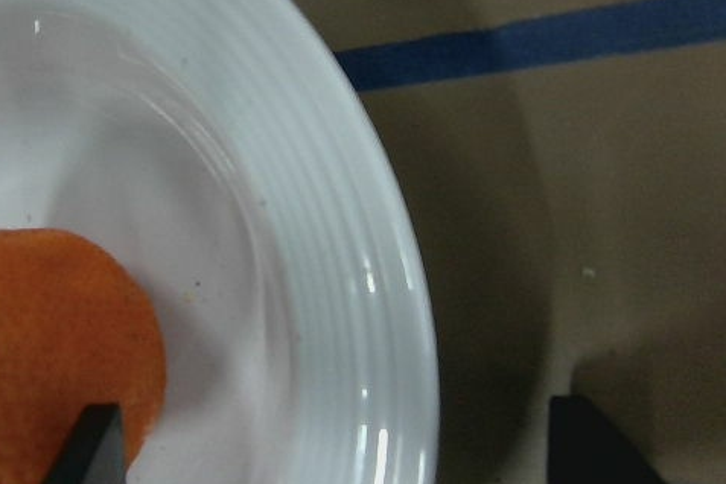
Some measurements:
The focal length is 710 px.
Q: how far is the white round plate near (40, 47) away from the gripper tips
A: Approximately 0.114 metres.
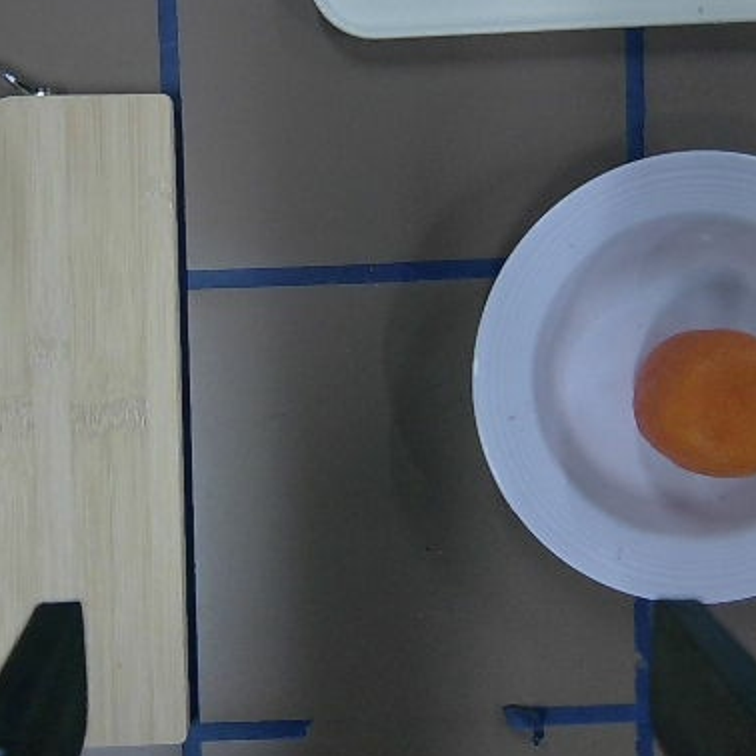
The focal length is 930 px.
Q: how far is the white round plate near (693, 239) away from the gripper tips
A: Approximately 0.375 metres.
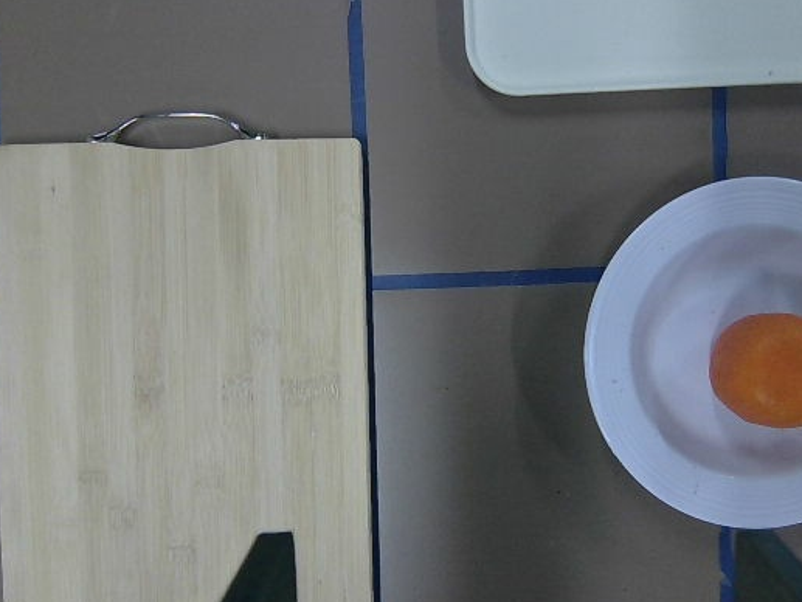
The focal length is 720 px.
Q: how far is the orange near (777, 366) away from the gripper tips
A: Approximately 0.312 metres.
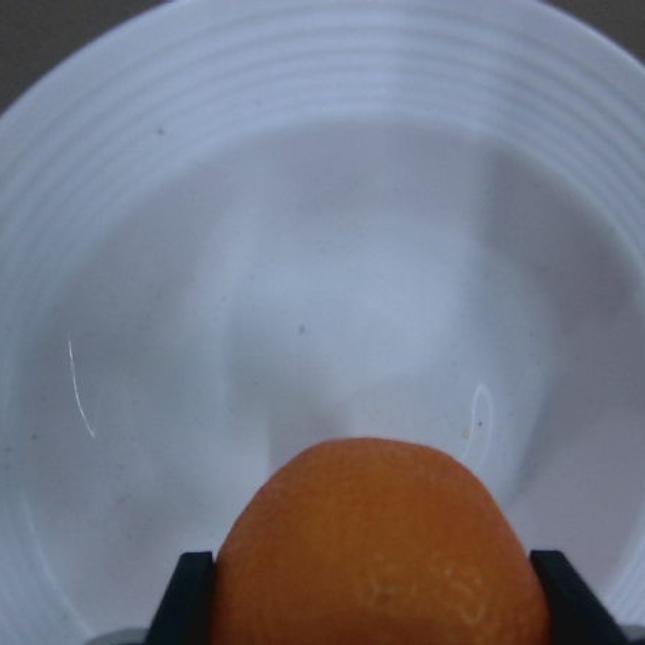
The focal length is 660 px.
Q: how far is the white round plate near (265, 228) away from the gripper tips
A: Approximately 0.089 metres.
